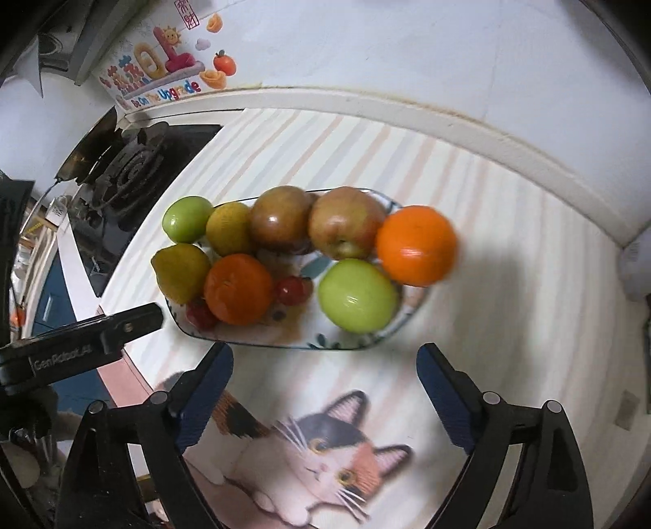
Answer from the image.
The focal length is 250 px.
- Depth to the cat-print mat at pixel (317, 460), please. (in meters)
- It's roughly 0.185 meters from the lens.
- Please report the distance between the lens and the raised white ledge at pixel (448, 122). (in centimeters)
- Roughly 25.6 centimeters.
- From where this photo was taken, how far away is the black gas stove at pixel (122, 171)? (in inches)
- About 16.4 inches from the camera.
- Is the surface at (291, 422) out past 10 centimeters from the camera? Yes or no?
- yes
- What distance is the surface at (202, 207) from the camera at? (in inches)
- Maybe 9.5 inches.
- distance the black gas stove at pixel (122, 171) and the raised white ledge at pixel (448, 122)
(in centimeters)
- They're about 66.5 centimeters apart.
